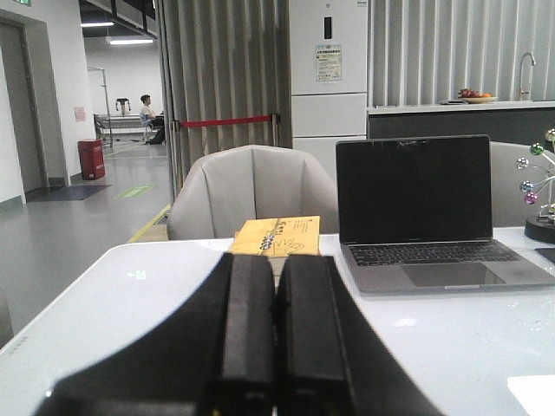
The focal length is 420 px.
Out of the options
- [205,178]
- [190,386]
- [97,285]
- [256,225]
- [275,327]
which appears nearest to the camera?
[190,386]

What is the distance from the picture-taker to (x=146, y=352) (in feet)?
0.241

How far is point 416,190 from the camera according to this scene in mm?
834

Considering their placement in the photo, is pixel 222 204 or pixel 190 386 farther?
pixel 222 204

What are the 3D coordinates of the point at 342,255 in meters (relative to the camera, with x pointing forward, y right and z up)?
(0.799, 0.122, -0.125)

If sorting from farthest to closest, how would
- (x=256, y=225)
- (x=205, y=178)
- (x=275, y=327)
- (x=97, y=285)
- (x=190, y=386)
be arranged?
(x=205, y=178), (x=256, y=225), (x=97, y=285), (x=275, y=327), (x=190, y=386)

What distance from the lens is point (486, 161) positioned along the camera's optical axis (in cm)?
83.2

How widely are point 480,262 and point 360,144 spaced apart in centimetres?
29.7

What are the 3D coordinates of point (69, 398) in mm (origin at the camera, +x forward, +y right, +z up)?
(61, -30, -30)

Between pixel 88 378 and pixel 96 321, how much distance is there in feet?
1.969

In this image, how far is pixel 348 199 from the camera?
32.81 inches

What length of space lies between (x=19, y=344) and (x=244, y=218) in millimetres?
704

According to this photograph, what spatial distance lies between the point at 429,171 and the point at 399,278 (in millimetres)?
260

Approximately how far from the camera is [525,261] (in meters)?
0.720

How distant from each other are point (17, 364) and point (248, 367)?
0.555 metres

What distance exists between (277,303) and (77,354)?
0.515 metres

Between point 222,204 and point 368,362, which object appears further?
point 222,204

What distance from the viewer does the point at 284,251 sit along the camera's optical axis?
0.647 m

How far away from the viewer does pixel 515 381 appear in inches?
17.34

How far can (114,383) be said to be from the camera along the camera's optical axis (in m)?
0.066

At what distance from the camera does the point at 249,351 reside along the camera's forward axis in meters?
0.079

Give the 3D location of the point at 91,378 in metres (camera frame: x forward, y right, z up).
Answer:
(0.066, -0.029, -0.029)

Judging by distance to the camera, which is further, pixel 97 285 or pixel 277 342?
pixel 97 285
